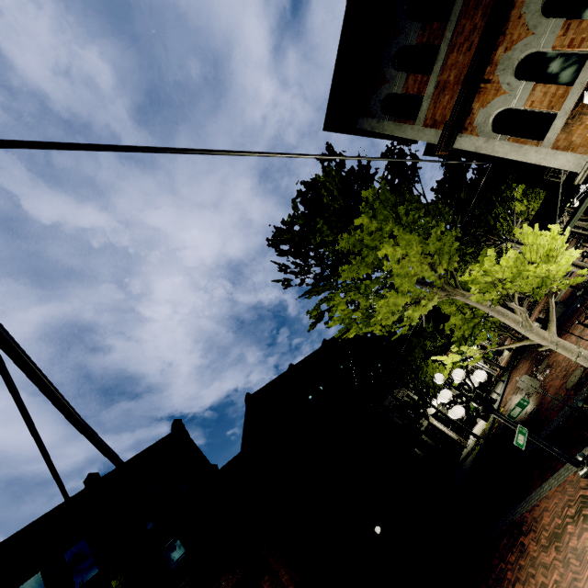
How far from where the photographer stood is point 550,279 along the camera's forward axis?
5.57 metres

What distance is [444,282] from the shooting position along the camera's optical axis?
308 inches

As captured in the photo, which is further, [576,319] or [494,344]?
[576,319]

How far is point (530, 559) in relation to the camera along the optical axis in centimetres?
735

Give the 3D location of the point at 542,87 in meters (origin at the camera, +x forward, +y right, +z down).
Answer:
(5.93, 5.02, -4.16)

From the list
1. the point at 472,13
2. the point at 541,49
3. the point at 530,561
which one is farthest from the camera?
the point at 530,561

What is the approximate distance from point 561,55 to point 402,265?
494 cm

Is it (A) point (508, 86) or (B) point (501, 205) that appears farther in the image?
(B) point (501, 205)

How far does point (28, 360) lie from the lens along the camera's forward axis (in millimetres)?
1413

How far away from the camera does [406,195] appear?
8.49m

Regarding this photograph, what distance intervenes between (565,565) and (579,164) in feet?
27.0

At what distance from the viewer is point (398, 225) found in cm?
757

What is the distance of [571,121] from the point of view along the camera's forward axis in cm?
581

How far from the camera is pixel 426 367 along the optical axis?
2189 cm

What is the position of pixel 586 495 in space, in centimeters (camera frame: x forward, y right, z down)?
(680, 677, 466)

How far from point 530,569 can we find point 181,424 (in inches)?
721

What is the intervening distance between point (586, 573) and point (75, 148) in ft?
31.8

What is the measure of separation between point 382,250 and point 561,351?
4.47m

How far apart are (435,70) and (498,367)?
88.5ft

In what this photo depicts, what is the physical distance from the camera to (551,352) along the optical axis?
16.6 meters

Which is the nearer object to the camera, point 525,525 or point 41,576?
point 525,525

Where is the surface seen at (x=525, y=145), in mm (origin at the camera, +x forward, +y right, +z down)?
(6234, 4919, -3146)

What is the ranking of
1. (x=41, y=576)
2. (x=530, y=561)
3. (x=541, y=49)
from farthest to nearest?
(x=41, y=576), (x=530, y=561), (x=541, y=49)
